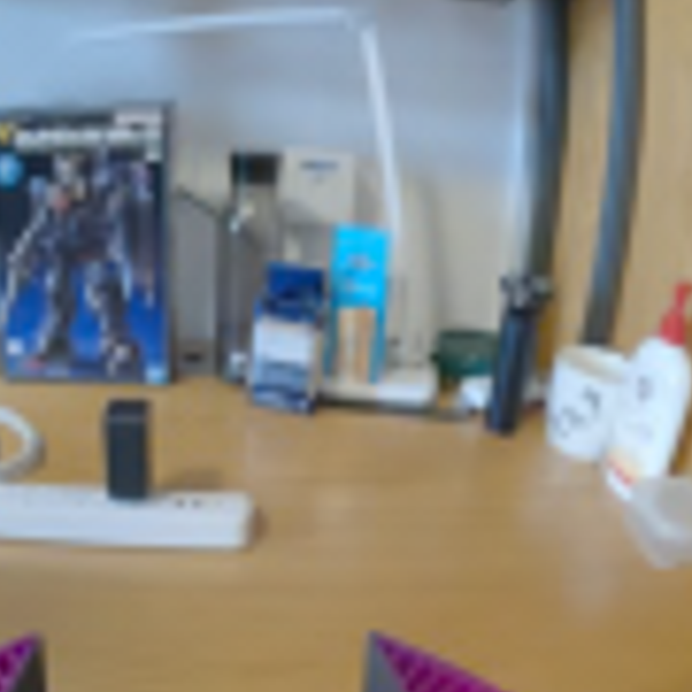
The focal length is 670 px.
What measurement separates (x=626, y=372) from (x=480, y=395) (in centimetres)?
16.7

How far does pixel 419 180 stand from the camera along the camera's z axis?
2.793 ft

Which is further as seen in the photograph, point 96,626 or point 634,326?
point 634,326

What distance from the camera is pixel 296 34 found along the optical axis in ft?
2.52

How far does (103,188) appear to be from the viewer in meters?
0.62

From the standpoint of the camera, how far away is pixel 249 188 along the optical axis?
67.2 centimetres

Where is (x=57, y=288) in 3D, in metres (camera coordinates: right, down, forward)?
(-0.296, -0.063, 0.654)

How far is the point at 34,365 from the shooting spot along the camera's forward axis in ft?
2.24

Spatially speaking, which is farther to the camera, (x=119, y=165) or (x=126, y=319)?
(x=126, y=319)

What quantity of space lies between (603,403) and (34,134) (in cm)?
61.2

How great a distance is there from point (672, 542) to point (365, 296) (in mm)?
387

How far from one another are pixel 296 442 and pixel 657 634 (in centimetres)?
37.4

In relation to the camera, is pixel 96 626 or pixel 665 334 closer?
pixel 96 626

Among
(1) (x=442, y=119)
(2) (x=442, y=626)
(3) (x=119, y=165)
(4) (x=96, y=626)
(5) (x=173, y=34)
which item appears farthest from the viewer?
(1) (x=442, y=119)

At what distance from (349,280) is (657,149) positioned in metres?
0.36

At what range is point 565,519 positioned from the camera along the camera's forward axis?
0.56m

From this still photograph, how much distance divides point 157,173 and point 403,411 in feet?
1.16

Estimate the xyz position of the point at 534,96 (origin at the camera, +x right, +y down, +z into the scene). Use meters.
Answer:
(0.255, -0.316, 0.801)

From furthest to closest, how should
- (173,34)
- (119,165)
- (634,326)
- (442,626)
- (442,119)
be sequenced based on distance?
(442,119), (173,34), (634,326), (119,165), (442,626)

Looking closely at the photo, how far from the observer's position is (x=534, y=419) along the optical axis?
28.94 inches

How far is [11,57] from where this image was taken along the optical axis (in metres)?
0.71

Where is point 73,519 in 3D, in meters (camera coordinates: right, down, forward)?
(-0.194, 0.126, 0.447)

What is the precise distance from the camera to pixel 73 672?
339 millimetres
